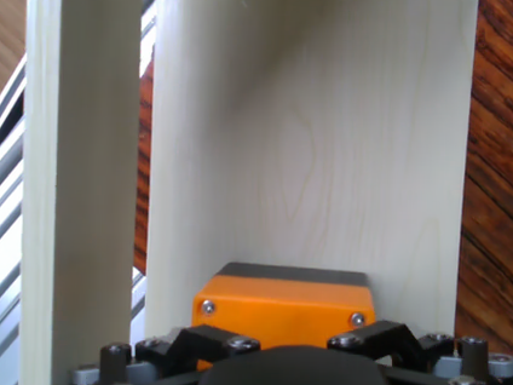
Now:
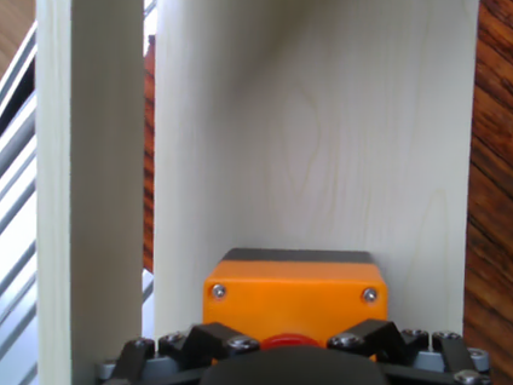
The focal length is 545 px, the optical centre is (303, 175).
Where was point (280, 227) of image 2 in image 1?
[272, 246]
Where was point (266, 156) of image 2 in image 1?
[261, 176]
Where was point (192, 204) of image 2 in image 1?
[186, 220]
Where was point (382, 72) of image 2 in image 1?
[379, 95]
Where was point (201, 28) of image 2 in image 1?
[200, 46]
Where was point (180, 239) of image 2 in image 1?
[173, 255]
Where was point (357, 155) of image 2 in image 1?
[351, 178]
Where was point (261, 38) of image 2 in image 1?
[260, 58]
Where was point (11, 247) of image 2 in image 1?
[11, 249]
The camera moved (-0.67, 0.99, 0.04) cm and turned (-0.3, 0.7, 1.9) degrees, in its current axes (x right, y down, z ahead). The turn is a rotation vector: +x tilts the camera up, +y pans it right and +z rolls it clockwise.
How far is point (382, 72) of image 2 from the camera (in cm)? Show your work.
Match in image 1: (379, 95)
Lens distortion: small
With the camera's turn undone = (379, 95) rotated by (0.3, -0.7, -1.9) degrees = (370, 90)
Parallax in y = 90 - 72 = 18 px
Pixels from centre = 90 - 175 = -85 px
Depth = (focal length * move down - pixels from centre * move ahead) / parallax = (545 * 0.99 - (-85) * 0.04) / 18 = (539.55 - (-3.4)) / 18 = 542.95 / 18 = 30.2 cm
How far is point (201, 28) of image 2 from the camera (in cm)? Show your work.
Match in image 1: (200, 46)
Lens distortion: small
With the camera's turn undone = (200, 46) rotated by (0.3, -0.7, -1.9) degrees = (189, 46)
Parallax in y = 46 - 28 = 18 px
Pixels from centre = 46 - 175 = -129 px
Depth = (focal length * move down - pixels from centre * move ahead) / parallax = (545 * 0.99 - (-129) * 0.04) / 18 = (539.55 - (-5.16)) / 18 = 544.71 / 18 = 30.3 cm
